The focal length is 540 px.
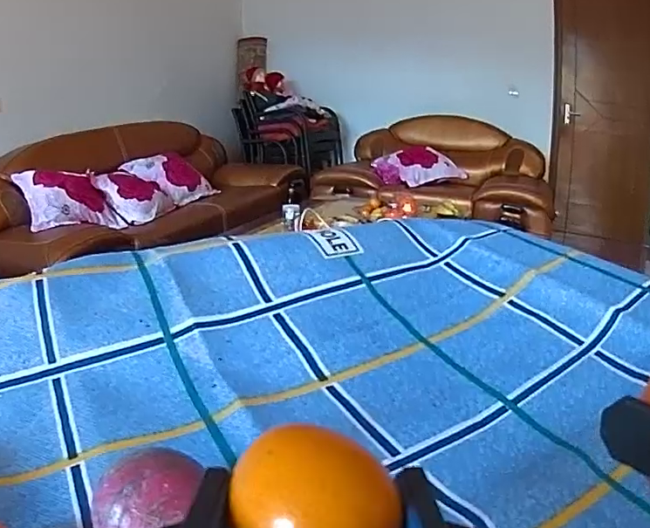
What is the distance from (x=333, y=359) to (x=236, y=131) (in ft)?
13.700

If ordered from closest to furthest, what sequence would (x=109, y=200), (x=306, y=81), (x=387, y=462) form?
1. (x=387, y=462)
2. (x=109, y=200)
3. (x=306, y=81)

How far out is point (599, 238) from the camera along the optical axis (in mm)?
3812

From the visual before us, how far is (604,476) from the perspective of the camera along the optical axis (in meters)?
0.225

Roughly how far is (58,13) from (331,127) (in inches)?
87.25

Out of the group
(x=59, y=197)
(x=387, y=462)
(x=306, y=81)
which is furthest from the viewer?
(x=306, y=81)

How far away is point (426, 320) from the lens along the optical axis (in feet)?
1.208

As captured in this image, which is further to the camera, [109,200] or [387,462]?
[109,200]

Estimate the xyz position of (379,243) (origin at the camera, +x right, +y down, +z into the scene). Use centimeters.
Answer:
(4.5, -1.8, 44.4)

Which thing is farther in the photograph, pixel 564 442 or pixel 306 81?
pixel 306 81

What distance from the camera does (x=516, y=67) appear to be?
12.120 ft

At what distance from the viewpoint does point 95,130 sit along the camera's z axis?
283.9 centimetres

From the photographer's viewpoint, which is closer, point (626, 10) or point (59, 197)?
point (59, 197)

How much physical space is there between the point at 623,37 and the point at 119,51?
3.572 metres

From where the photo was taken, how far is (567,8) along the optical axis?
3.447m

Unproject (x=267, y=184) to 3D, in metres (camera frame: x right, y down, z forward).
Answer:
(-0.358, -0.503, 3.325)

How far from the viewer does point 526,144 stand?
352.6 cm

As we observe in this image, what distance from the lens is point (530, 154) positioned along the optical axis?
3471 mm

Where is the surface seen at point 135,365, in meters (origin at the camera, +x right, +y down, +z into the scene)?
(-0.118, 0.060, 0.312)

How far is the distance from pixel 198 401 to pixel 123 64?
3425 millimetres

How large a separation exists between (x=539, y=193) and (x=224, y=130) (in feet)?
8.105

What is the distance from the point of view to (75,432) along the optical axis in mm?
257

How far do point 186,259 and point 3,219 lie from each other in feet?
7.129
